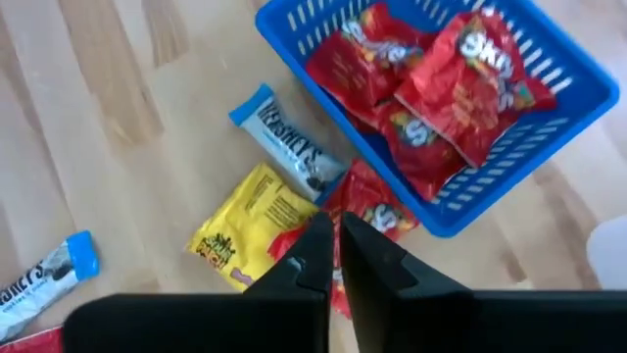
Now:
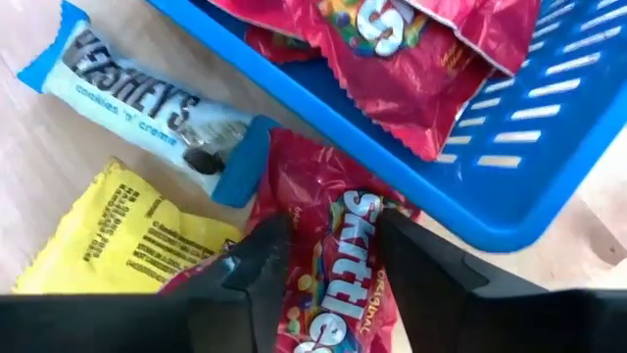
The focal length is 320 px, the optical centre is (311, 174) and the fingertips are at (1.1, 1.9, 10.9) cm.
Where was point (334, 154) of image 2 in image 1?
[379, 183]
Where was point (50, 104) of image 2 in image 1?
[236, 131]
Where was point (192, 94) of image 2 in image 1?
[317, 148]
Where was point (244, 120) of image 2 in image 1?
[340, 168]
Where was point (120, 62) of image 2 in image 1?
[283, 121]
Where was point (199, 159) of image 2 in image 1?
[314, 182]
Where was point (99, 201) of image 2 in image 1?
[255, 181]
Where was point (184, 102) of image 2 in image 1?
[314, 151]
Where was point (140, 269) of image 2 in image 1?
[270, 218]
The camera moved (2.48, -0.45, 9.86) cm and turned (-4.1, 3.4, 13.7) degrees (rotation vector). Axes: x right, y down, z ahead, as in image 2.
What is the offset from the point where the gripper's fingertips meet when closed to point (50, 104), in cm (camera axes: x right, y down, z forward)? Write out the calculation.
Same point in image 1: (236, 131)
Lens distortion: small
Without the rotation = (236, 131) rotated by (4.1, -3.4, -13.7) degrees = (204, 129)
Disparity in x = 204 - 50 = 154 px
Pixels from centre = 204 - 311 = -107 px
Depth = (focal length × move right - pixels from centre × move ahead) / disparity = (320 × 2.48 - (-107) × 9.86) / 154 = (793.6 - (-1055.02)) / 154 = 1848.62 / 154 = 12.0 cm
Right of the camera = (x - centre x) × depth / focal length = (50 - 311) × 12.0 / 320 = -9.8 cm
Down from the camera = (y - centre y) × depth / focal length = (104 - 174) × 12.0 / 320 = -2.6 cm
From the fingertips = (right, down, depth) - fingertips = (-9.8, -2.6, 12.0) - (1.1, 1.9, 10.9) = (-10.9, -4.5, 1.1) cm
Is that point where the fingertips would close? no
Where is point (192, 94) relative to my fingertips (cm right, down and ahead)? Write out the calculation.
Same point in image 1: (317, 148)
Lens distortion: small
Without the rotation = (317, 148) rotated by (4.1, -3.4, -13.7) degrees = (289, 127)
Disparity in x = 289 - 192 = 97 px
Pixels from centre = 289 - 311 = -22 px
Depth = (focal length × move right - pixels from centre × move ahead) / disparity = (320 × 2.48 - (-22) × 9.86) / 97 = (793.6 - (-216.92)) / 97 = 1010.52 / 97 = 10.4 cm
Right of the camera = (x - centre x) × depth / focal length = (192 - 311) × 10.4 / 320 = -3.9 cm
Down from the camera = (y - centre y) × depth / focal length = (94 - 174) × 10.4 / 320 = -2.6 cm
From the fingertips = (right, down, depth) - fingertips = (-3.9, -2.6, 10.4) - (1.1, 1.9, 10.9) = (-5.0, -4.5, -0.5) cm
Is that point where the fingertips would close? no
